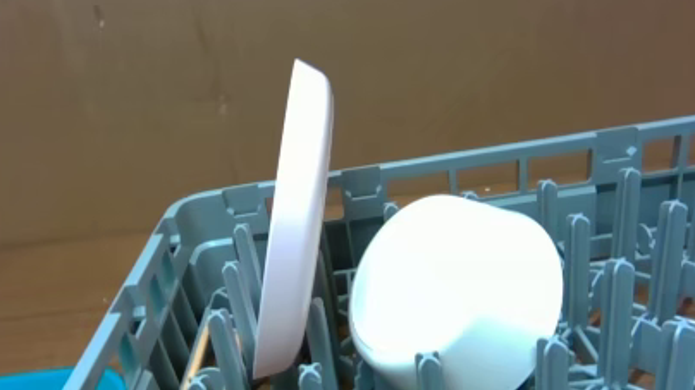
Considering only the image's vertical axis, the way the white dish at (307, 126) lies from the cup at (456, 286) is up.
Carrying the white dish at (307, 126) to the cup at (456, 286) means a horizontal move to the right in the frame.
